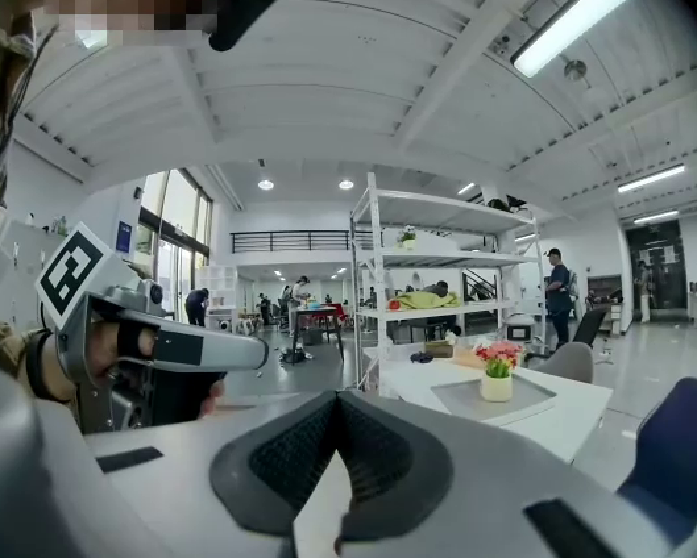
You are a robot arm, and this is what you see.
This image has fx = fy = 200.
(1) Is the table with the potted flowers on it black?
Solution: No, that table is white.
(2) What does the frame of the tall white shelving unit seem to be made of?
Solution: It seems to be made of white-painted metal.
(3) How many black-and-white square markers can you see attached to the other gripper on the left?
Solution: There is one black-and-white square marker.
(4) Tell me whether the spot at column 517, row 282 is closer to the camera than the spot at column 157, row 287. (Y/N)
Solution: N
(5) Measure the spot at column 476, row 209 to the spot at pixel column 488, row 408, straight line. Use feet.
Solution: 5.5
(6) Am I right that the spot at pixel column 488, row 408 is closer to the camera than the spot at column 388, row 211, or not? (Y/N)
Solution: Y
